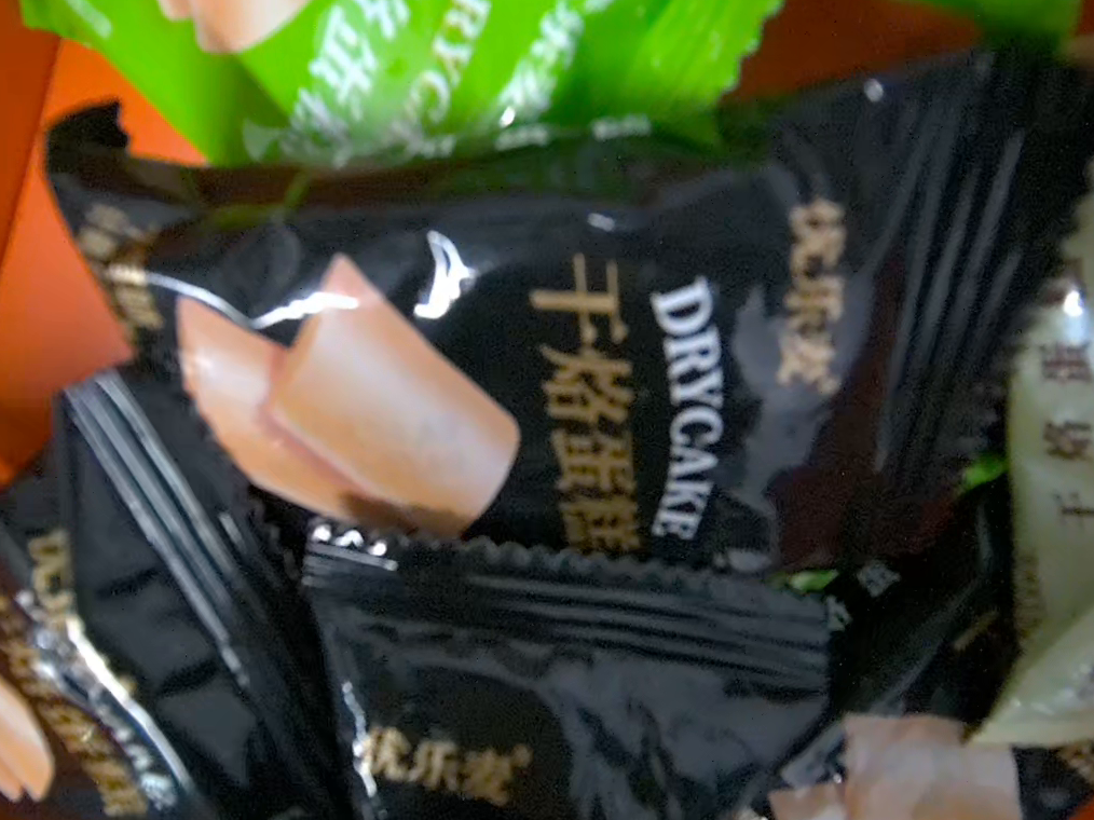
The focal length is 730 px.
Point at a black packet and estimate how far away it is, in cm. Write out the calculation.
Location: (667, 349)
Edge pixels: (145, 358), (1033, 300)
Apparent size = sqrt((1033 - 145)^2 + (358 - 300)^2) = 890 px
True size ≈ 8.0 cm
Depth = focal length * true size / apparent size = 730 * 8.0 / 890 = 6.6 cm
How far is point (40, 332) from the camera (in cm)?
11.4
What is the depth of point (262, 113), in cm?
7.5
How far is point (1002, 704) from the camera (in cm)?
9.1
